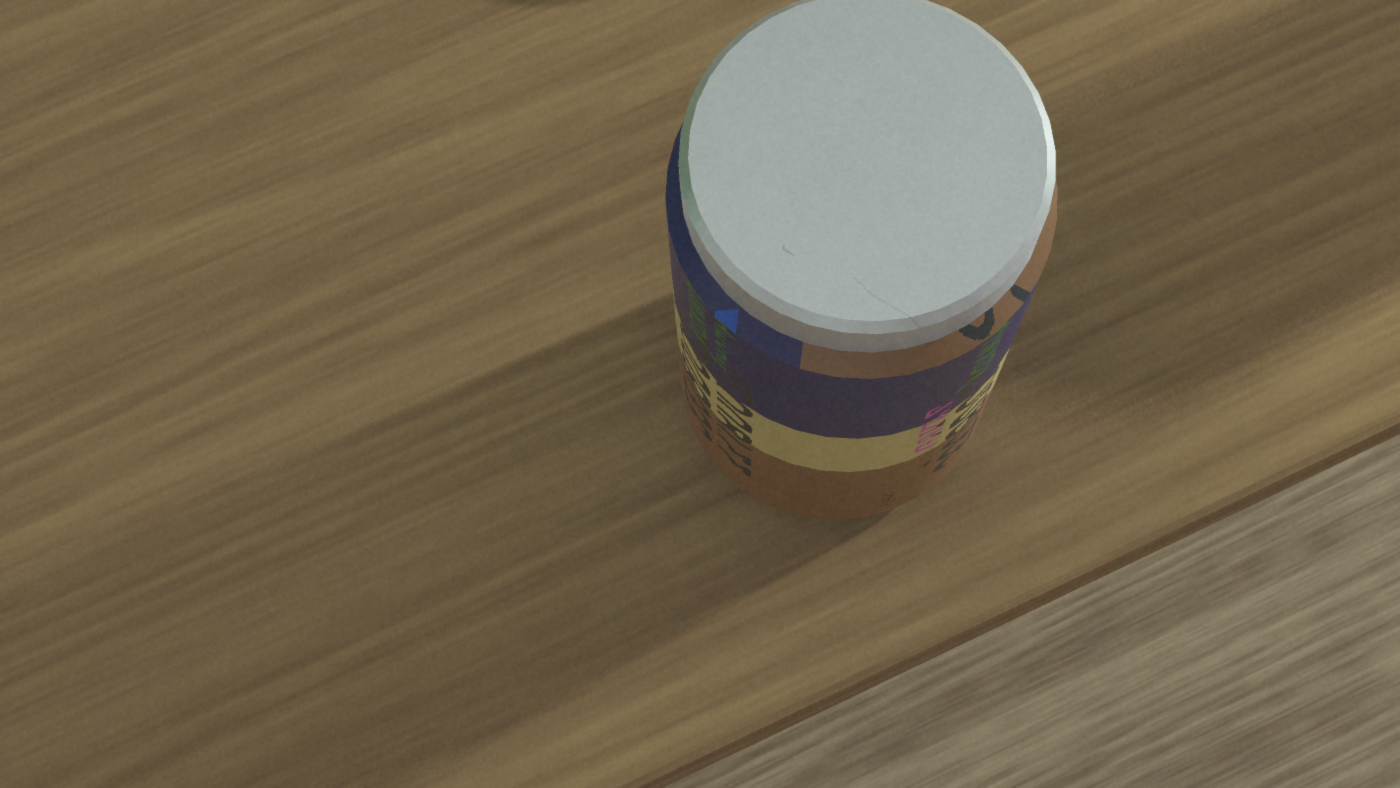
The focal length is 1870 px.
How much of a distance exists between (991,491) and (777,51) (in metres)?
0.167

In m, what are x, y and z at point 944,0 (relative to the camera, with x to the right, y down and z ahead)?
(0.072, -0.116, 0.554)

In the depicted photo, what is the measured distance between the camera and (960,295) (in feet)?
1.216

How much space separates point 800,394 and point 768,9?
0.620 ft

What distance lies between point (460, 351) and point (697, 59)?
112 millimetres

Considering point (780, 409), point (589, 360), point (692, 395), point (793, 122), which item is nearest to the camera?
point (793, 122)

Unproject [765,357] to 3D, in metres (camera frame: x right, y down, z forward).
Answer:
(0.014, -0.008, 0.391)

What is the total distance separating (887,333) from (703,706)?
0.516 ft

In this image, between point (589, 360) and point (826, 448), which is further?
point (589, 360)

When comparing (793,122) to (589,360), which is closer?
(793,122)

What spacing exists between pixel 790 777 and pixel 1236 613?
35.4 cm

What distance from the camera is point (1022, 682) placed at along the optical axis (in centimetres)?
137.9

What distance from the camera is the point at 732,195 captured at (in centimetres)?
37.8

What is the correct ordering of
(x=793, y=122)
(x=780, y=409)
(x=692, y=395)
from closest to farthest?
(x=793, y=122), (x=780, y=409), (x=692, y=395)

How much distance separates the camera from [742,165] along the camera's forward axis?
0.380 m

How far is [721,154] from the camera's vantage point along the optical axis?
38.1cm

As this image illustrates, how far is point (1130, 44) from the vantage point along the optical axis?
21.60 inches

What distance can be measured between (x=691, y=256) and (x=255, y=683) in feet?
0.614

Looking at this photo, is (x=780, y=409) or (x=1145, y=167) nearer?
(x=780, y=409)

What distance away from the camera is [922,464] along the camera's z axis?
0.467 meters

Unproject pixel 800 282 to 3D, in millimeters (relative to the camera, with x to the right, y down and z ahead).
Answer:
(20, -22, 372)

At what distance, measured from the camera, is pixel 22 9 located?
1.832 ft

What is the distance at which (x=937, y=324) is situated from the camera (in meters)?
0.372
